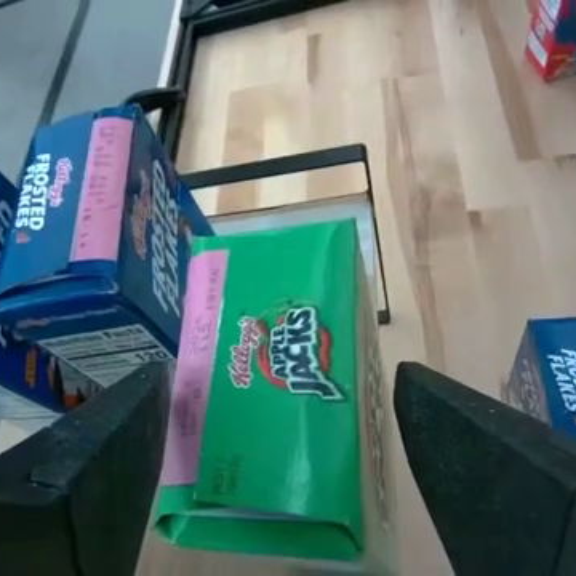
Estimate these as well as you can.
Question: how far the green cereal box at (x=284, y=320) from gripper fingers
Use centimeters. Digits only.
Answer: 1.4

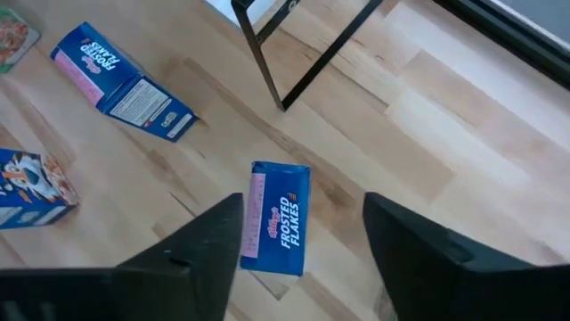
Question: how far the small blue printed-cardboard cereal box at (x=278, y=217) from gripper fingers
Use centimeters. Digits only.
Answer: 7.9

